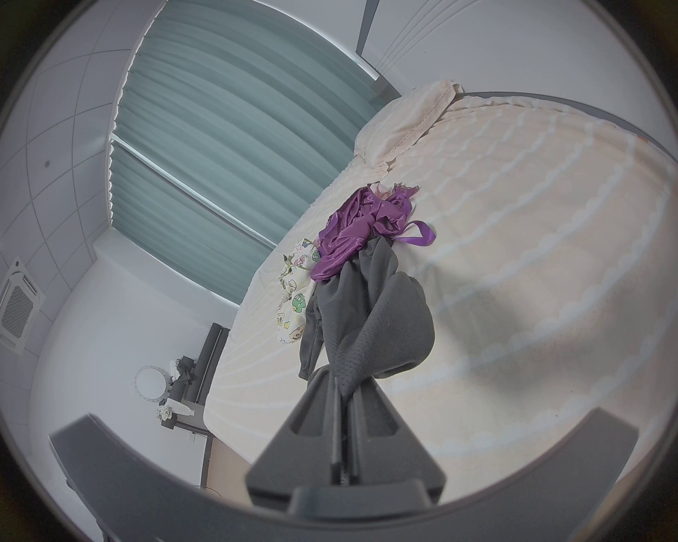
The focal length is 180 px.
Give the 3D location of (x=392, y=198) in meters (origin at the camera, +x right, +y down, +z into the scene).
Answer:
(0.115, -0.155, 0.366)

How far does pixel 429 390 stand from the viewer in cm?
16.5

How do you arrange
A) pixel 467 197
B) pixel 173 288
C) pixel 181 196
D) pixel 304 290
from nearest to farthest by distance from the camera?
pixel 467 197 → pixel 304 290 → pixel 181 196 → pixel 173 288

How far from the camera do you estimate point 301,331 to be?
0.434 metres

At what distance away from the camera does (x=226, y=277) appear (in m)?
2.412

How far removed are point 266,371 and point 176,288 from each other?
2.841m

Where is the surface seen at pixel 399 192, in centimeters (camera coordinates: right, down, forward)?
(13.8, -17.6, 37.7)

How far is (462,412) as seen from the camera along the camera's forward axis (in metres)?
0.127

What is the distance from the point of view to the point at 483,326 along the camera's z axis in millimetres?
156

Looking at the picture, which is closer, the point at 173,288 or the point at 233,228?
the point at 233,228

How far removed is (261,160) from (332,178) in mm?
651

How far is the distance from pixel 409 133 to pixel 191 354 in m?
3.396

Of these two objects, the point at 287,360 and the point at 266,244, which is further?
the point at 266,244

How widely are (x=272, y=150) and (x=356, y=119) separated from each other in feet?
2.385

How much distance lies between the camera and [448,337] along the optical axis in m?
0.181

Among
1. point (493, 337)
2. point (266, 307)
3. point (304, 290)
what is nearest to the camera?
point (493, 337)

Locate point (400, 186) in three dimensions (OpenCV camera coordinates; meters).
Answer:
(0.149, -0.203, 0.403)

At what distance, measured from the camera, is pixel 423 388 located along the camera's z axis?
171mm

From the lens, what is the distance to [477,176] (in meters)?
0.250

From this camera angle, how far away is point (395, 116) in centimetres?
50.3

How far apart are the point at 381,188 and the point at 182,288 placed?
317.3 cm

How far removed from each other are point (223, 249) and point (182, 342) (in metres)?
1.621

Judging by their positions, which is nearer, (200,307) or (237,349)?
(237,349)
